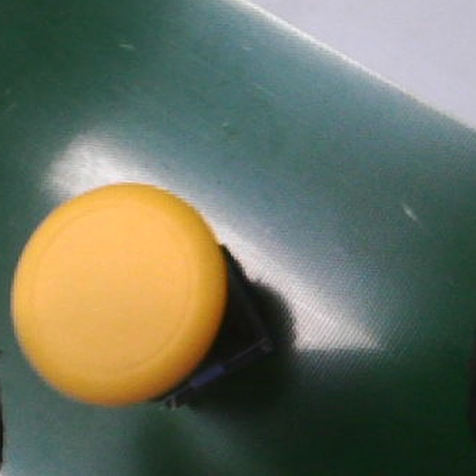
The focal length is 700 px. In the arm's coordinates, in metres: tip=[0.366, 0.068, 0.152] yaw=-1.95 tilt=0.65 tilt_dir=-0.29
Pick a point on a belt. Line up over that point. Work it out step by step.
Belt: at (374, 281)
Going straight down, the gripper lands at: (262, 390)
Error right in the picture ~ 0.031 m
Error up in the picture ~ 0.027 m
Picture right, in the arm's axes = (cos(yaw), sin(yaw)) = (cos(-1.95), sin(-1.95)) = (-0.370, -0.929)
Picture up, in the arm's axes = (-sin(yaw), cos(yaw)) = (0.929, -0.370)
Move = error right * picture right + error up * picture up = 0.031 * (-0.370, -0.929) + 0.027 * (0.929, -0.370) = (0.014, -0.039) m
Target = tip + move = (0.366, 0.068) + (0.014, -0.039) = (0.380, 0.029) m
Distance to move = sqrt(0.014**2 + (-0.039)**2) = 0.041 m
Lined up before the move (within 0.02 m)? 0.041 >= 0.02, so no
